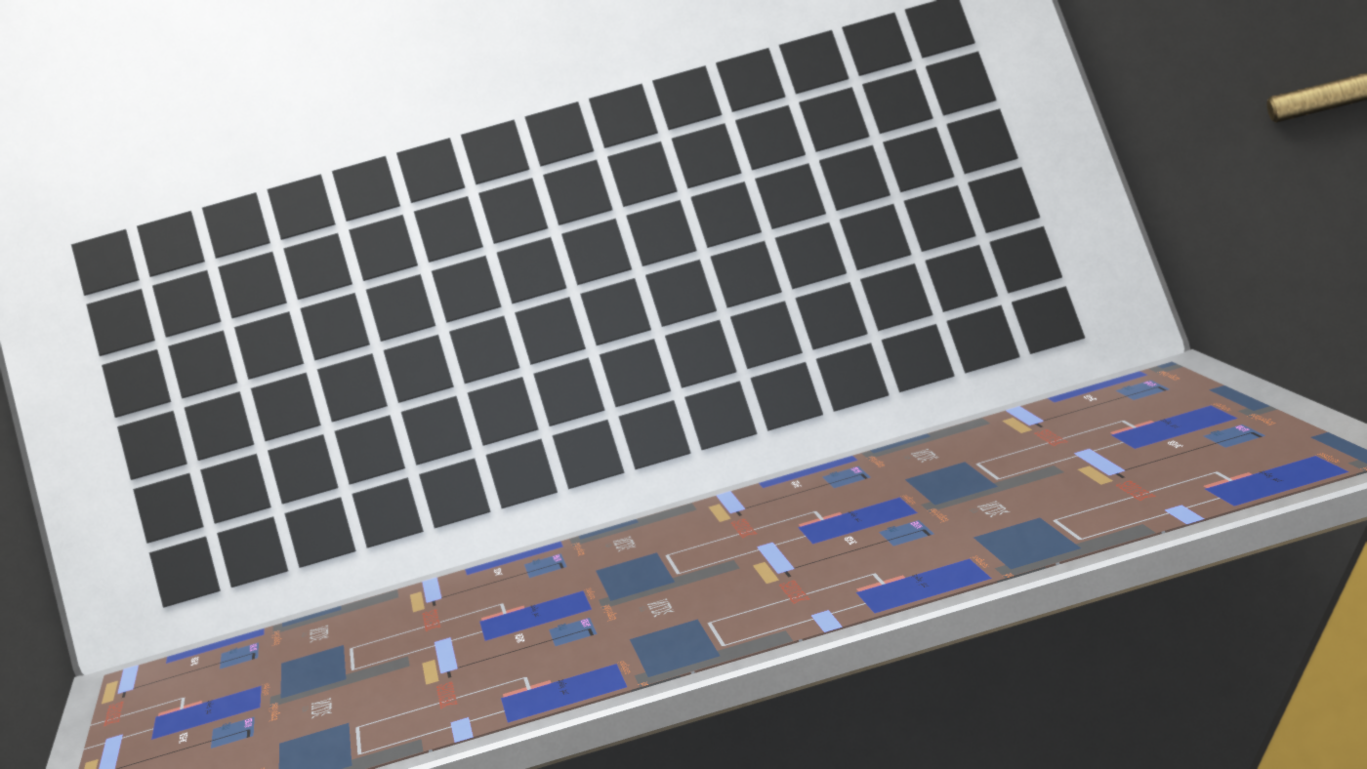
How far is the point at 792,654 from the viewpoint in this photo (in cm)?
66.1

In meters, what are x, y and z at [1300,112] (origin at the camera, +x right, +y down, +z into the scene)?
(0.177, -0.078, 0.895)

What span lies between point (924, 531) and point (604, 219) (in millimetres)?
184

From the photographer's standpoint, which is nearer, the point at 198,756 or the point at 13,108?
the point at 198,756

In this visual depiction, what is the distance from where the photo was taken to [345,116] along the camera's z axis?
0.894 metres

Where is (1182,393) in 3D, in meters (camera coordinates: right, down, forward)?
(0.129, 0.002, 0.809)

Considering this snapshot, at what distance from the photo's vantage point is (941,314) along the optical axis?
2.852ft

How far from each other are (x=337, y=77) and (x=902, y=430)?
0.634 feet

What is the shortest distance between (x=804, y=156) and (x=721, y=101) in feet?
0.096

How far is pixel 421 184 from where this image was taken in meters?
0.885

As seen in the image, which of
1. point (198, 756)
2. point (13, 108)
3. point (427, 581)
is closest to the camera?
point (198, 756)

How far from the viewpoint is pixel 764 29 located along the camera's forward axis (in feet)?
2.955

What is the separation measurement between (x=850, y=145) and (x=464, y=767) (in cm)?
29.1

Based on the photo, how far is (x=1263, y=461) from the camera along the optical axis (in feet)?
2.342

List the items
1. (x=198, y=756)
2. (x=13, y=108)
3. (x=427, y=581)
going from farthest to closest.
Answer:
(x=13, y=108)
(x=427, y=581)
(x=198, y=756)

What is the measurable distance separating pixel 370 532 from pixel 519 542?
0.041m

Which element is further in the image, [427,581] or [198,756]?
[427,581]

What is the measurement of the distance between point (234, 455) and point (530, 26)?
152 millimetres

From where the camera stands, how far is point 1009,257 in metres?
0.874

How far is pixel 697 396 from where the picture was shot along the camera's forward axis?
33.91 inches

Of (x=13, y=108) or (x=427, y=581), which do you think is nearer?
(x=427, y=581)

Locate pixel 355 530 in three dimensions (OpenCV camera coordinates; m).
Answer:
(-0.089, 0.040, 0.851)

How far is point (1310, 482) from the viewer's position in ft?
2.240
